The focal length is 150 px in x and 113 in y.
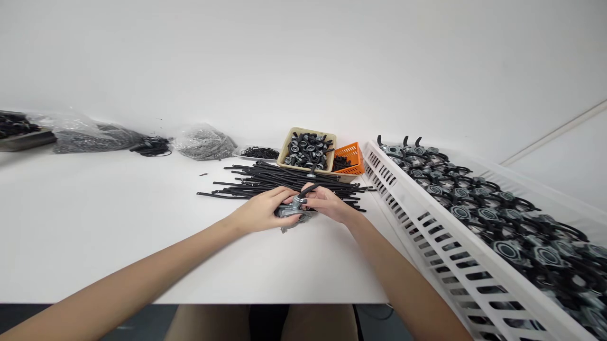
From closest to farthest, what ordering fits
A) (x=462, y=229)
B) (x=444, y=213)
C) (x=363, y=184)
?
(x=462, y=229)
(x=444, y=213)
(x=363, y=184)

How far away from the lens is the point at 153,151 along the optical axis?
1.461 ft

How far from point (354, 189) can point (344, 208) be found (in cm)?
15.2

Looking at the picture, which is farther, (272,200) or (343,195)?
(343,195)

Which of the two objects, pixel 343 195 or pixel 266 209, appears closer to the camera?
pixel 266 209

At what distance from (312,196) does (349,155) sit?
29.3 cm

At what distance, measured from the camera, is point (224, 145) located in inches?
18.57

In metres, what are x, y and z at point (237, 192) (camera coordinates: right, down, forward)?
(-0.159, 0.071, 0.345)

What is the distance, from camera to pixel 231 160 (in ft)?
1.575

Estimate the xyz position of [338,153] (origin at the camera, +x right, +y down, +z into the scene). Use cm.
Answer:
(11.1, -7.6, 52.0)

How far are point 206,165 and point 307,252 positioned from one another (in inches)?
16.02

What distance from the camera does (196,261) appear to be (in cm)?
21.3

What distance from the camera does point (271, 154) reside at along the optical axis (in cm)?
51.7

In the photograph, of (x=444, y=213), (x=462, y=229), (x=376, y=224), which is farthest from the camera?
(x=376, y=224)

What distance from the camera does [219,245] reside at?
228mm

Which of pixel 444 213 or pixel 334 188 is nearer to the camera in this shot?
pixel 444 213

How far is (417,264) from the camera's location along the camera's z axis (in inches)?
10.87

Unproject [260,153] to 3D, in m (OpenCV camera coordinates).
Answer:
(-0.156, -0.070, 0.502)

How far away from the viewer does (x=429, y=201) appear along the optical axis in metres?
0.263

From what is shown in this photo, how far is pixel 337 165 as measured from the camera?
0.483 meters

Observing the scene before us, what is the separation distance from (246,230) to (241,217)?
28 millimetres

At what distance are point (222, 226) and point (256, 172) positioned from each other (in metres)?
0.180

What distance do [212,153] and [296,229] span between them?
0.373m
